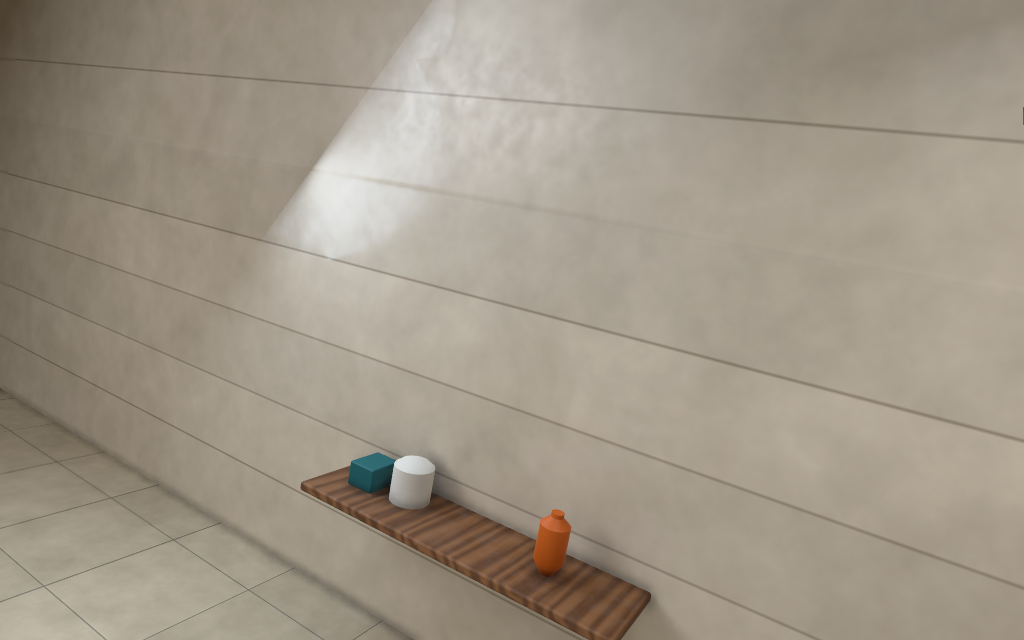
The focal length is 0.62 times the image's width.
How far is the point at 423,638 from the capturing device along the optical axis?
2.184 meters

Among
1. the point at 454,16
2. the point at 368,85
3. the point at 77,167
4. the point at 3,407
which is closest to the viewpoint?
the point at 454,16

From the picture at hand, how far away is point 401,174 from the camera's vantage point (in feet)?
7.010

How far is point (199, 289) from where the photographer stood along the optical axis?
8.876ft

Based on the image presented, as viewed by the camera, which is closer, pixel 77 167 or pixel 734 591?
pixel 734 591

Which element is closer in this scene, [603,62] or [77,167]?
[603,62]

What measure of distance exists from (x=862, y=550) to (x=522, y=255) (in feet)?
3.773

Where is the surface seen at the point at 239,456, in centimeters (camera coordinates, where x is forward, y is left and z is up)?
(262.6, 110.8, -55.5)

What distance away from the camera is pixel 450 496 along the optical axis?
209.9 centimetres

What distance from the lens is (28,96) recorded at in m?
3.343

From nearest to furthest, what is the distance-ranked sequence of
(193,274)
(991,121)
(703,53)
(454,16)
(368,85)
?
(991,121) → (703,53) → (454,16) → (368,85) → (193,274)

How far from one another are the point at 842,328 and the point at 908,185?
34.3 cm

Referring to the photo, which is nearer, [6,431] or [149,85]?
[149,85]

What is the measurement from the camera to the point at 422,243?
2.107 metres

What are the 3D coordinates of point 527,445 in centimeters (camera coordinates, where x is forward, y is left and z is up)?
(194.4, -4.7, -37.8)

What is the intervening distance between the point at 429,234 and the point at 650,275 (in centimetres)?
75.0

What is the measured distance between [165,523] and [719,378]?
2.273 metres

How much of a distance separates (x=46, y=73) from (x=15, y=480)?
1.996 metres

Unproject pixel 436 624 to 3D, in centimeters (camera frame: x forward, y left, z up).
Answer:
(215.3, 25.2, -101.5)

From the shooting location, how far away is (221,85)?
2572 millimetres

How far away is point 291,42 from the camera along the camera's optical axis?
7.756ft

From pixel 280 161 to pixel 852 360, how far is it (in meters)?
2.020

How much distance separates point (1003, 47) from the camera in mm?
1330
